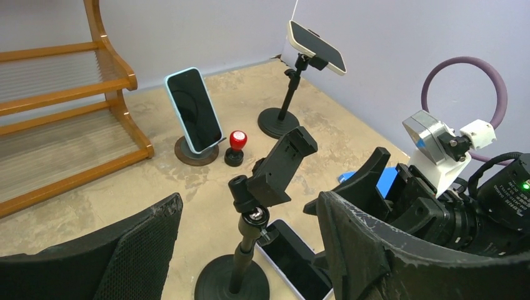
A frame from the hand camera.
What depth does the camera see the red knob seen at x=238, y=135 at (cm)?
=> Looks like 53.5 centimeters.
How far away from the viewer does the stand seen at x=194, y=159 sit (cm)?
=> 55.3 centimeters or so.
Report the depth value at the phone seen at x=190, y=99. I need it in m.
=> It's 0.484 meters away.
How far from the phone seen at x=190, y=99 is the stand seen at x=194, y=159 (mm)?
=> I'd say 130 millimeters.
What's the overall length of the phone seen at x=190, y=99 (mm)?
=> 148 millimeters.
